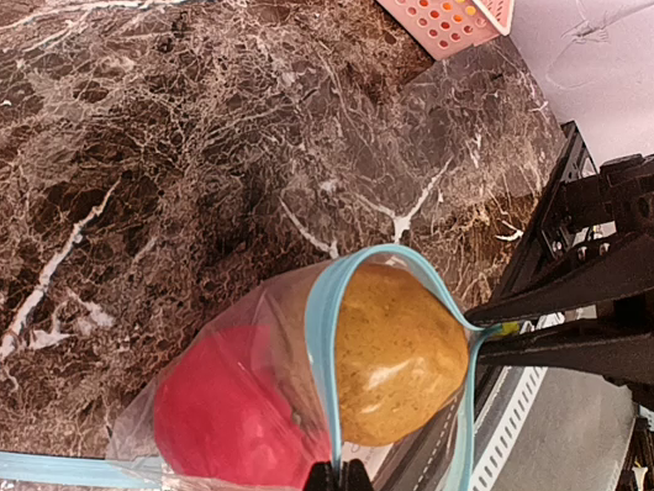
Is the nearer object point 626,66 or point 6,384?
point 6,384

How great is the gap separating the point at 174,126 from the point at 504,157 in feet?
1.127

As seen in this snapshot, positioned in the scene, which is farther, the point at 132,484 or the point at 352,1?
the point at 352,1

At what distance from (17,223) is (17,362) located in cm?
6.5

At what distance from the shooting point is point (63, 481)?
149 millimetres

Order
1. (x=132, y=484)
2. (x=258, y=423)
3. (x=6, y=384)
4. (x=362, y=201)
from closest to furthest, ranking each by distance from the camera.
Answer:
(x=258, y=423)
(x=6, y=384)
(x=132, y=484)
(x=362, y=201)

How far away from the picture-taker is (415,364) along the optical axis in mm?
127

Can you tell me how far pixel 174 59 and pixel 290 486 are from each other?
233 mm

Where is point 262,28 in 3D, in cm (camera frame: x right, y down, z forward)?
(-4.6, -15.2, 26.9)

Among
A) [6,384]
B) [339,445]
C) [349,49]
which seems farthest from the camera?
[349,49]

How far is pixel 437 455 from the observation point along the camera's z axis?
11.36 inches

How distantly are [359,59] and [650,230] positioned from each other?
0.855 ft

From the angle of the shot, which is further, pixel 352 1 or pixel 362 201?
pixel 352 1

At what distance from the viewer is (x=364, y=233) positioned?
0.285 metres

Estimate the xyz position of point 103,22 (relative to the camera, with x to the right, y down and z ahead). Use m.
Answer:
(-0.133, -0.133, 0.203)

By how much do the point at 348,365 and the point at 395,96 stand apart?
27.3 centimetres

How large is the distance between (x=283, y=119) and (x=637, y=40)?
1.908 ft

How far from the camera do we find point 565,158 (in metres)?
0.532

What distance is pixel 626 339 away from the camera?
0.121m

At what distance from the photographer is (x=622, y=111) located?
1.805 feet

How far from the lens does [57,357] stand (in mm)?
165

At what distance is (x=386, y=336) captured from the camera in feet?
0.412

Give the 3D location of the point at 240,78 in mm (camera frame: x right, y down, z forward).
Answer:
(-55, -106, 252)
